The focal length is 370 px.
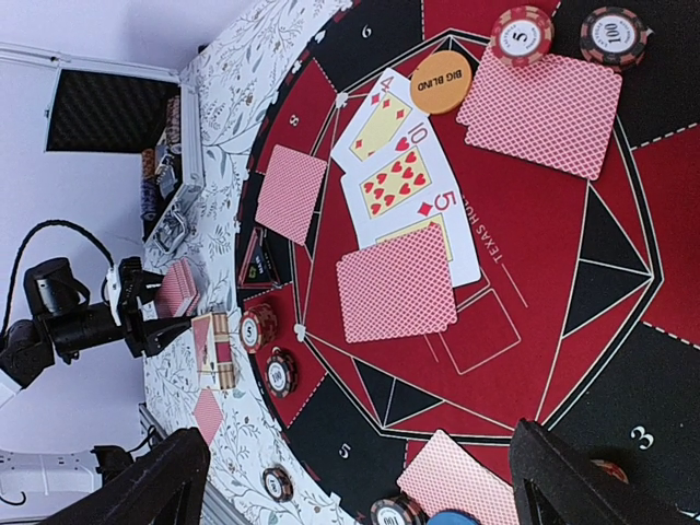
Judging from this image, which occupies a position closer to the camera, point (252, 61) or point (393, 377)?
point (393, 377)

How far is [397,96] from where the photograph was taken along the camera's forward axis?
0.846 feet

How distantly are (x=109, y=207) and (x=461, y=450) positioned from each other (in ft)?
2.563

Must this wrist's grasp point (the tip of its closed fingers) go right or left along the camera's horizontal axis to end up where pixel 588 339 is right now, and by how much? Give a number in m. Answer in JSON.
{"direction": "right", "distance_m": 0.121}

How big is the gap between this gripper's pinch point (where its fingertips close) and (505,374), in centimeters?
13.4

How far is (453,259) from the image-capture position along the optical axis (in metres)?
0.223

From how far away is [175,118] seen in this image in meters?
0.505

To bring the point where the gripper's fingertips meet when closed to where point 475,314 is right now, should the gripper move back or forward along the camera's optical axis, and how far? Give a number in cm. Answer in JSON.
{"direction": "forward", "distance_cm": 11.8}

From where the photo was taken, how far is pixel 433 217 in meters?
0.234

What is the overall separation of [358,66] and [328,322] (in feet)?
0.707

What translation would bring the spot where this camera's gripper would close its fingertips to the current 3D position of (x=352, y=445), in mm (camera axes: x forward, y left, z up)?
(178, 1, -94)

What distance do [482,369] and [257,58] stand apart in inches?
16.89

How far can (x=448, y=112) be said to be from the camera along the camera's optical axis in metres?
0.227

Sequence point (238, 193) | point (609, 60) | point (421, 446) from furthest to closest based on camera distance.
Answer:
point (238, 193) → point (421, 446) → point (609, 60)

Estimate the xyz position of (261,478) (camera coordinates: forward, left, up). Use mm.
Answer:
(363, 101, -245)

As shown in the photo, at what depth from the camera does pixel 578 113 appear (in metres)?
0.167

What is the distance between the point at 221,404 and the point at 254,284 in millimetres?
183

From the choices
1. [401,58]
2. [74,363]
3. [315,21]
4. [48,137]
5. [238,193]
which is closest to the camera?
[401,58]

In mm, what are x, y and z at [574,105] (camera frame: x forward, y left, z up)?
(169, -123, 85)

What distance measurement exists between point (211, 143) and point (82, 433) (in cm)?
70.2

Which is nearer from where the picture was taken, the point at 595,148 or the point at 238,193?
the point at 595,148

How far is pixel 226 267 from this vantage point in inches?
16.64

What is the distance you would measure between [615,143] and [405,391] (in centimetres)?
20.0

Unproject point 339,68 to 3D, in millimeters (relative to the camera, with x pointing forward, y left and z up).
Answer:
(304, 11, 171)

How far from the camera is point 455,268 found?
222 millimetres

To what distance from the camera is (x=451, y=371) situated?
22.0cm

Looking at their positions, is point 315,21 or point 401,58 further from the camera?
point 315,21
